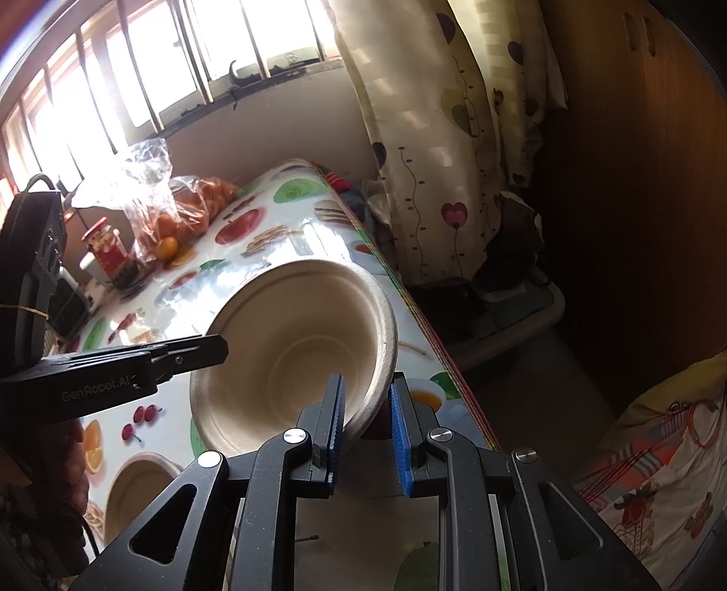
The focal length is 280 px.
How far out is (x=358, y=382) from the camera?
0.162 metres

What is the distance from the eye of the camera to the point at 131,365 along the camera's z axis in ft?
0.255

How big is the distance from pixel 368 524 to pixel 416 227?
1.323 ft

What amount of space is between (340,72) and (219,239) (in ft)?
1.556

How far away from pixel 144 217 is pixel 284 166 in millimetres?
298

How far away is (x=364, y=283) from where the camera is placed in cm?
15.1

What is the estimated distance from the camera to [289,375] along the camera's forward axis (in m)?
0.183

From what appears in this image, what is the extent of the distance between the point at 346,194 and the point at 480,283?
0.347 m

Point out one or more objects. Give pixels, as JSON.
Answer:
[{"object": "jar", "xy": [106, 252]}, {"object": "window", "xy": [136, 68]}]

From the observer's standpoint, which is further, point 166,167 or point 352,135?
point 352,135

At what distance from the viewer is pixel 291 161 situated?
1.737ft

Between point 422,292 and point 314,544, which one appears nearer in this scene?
point 314,544

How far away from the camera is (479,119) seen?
322mm

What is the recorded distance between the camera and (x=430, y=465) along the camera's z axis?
0.071 metres

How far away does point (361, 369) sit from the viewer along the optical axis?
0.544ft

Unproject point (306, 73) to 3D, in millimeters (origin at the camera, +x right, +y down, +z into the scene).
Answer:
(-127, -530, 455)

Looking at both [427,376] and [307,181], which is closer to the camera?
[427,376]

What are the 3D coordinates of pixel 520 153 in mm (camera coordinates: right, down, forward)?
(413, -405, 564)
